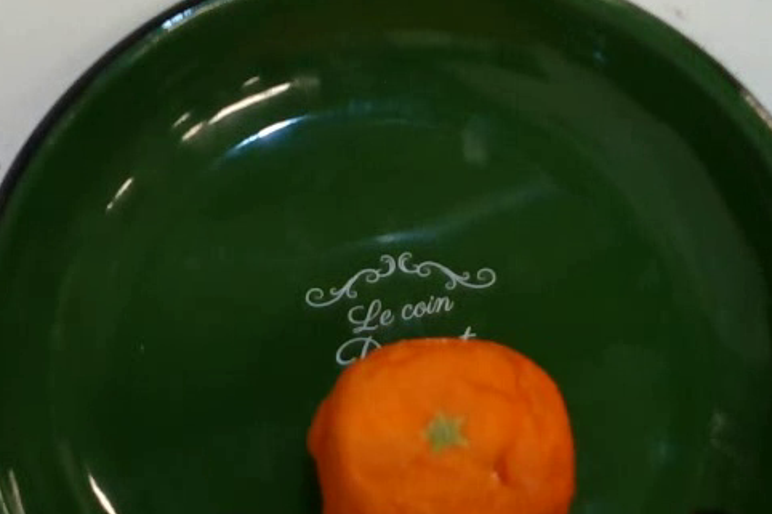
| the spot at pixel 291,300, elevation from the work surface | 0.0 cm |
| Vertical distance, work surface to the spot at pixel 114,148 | 1.8 cm |
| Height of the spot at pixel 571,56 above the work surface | 2.1 cm |
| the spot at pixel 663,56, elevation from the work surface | 3.0 cm |
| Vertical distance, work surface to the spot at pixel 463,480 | 5.0 cm |
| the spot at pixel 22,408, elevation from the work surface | 1.9 cm |
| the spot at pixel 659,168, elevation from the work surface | 1.5 cm |
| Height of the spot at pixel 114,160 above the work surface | 1.7 cm |
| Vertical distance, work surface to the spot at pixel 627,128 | 1.6 cm |
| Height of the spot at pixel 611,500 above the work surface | 0.0 cm |
